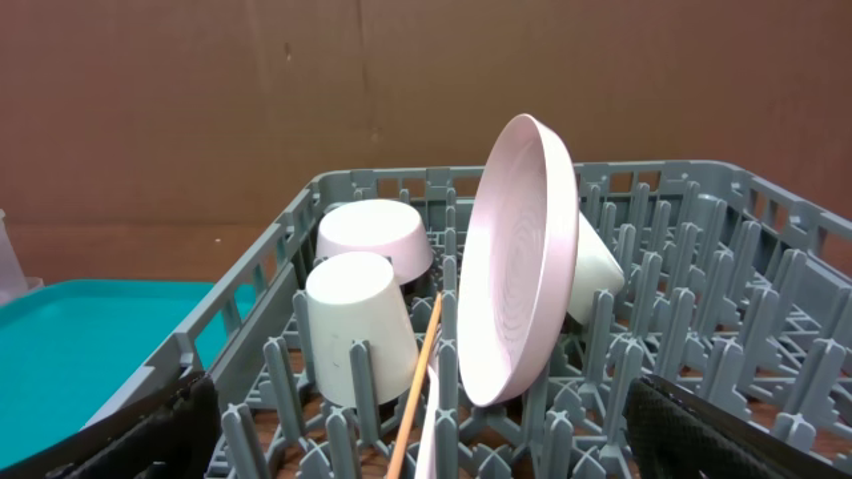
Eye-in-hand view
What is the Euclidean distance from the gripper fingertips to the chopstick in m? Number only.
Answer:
0.208
